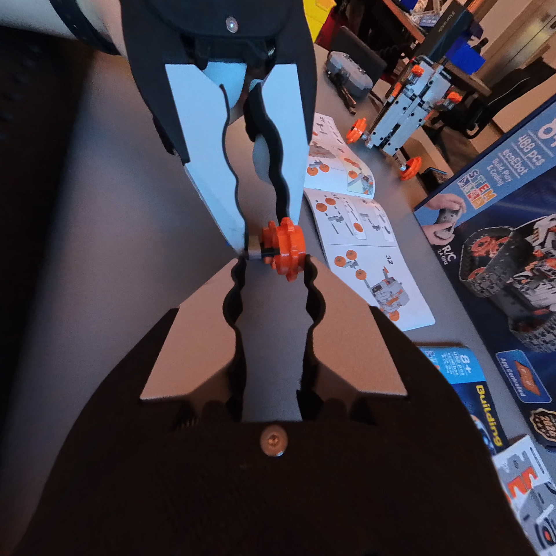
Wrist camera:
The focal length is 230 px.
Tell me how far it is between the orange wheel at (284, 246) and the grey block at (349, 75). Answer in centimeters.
Approximately 53 cm.
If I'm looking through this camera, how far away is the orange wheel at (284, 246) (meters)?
Close to 0.14 m.
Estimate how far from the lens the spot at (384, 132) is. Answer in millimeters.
Looks like 390 mm.
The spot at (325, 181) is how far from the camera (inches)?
It's about 11 in away.
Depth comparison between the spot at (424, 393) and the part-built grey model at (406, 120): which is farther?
I think the part-built grey model at (406, 120).
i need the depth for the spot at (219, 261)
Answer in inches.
7 in, roughly.
